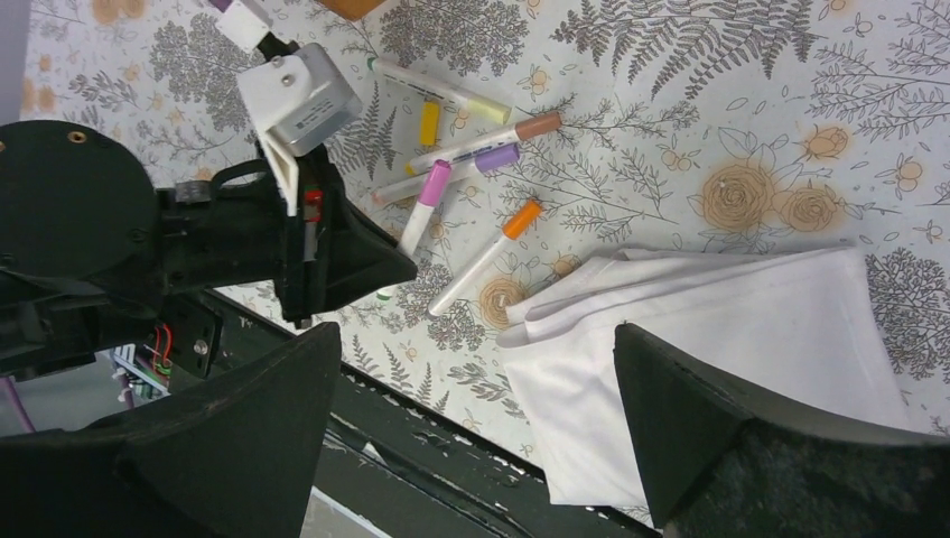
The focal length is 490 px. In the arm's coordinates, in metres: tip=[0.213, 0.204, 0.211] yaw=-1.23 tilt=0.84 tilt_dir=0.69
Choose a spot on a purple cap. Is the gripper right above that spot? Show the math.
Purple cap: pixel (493, 159)
Where the gripper would land: (583, 272)
Offset right in the picture ≈ -0.068 m
Offset up in the picture ≈ 0.078 m
Picture right, in the arm's axes = (cos(yaw), sin(yaw)) = (cos(-1.23), sin(-1.23)) = (0.334, -0.942)
Picture up, in the arm's axes = (-sin(yaw), cos(yaw)) = (0.942, 0.334)
Move = offset right × picture right + offset up × picture up = -0.068 × (0.334, -0.942) + 0.078 × (0.942, 0.334) = (0.051, 0.090) m
Goal = tip + move = (0.213, 0.204) + (0.051, 0.090) = (0.264, 0.294) m
Distance to move = √(0.051² + 0.090²) = 0.103 m
Lined up (within 0.02 m)? 0.103 ≥ 0.02, so no
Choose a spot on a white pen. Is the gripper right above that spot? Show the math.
White pen: pixel (430, 86)
Where the gripper would land: (583, 272)
Offset right in the picture ≈ -0.117 m
Offset up in the picture ≈ 0.134 m
Picture right, in the arm's axes = (cos(yaw), sin(yaw)) = (cos(-1.23), sin(-1.23)) = (0.334, -0.942)
Picture up, in the arm's axes = (-sin(yaw), cos(yaw)) = (0.942, 0.334)
Move = offset right × picture right + offset up × picture up = -0.117 × (0.334, -0.942) + 0.134 × (0.942, 0.334) = (0.087, 0.155) m
Goal = tip + move = (0.213, 0.204) + (0.087, 0.155) = (0.300, 0.359) m
Distance to move = √(0.087² + 0.155²) = 0.178 m
Lined up (within 0.02 m)? 0.178 ≥ 0.02, so no
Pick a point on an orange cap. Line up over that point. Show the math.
Orange cap: pixel (515, 224)
Where the gripper would land: (583, 272)
Offset right in the picture ≈ -0.050 m
Offset up in the picture ≈ 0.032 m
Picture right, in the arm's axes = (cos(yaw), sin(yaw)) = (cos(-1.23), sin(-1.23)) = (0.334, -0.942)
Picture up, in the arm's axes = (-sin(yaw), cos(yaw)) = (0.942, 0.334)
Move = offset right × picture right + offset up × picture up = -0.050 × (0.334, -0.942) + 0.032 × (0.942, 0.334) = (0.013, 0.058) m
Goal = tip + move = (0.213, 0.204) + (0.013, 0.058) = (0.226, 0.262) m
Distance to move = √(0.013² + 0.058²) = 0.059 m
Lined up before moving (within 0.02 m)? 0.059 ≥ 0.02, so no
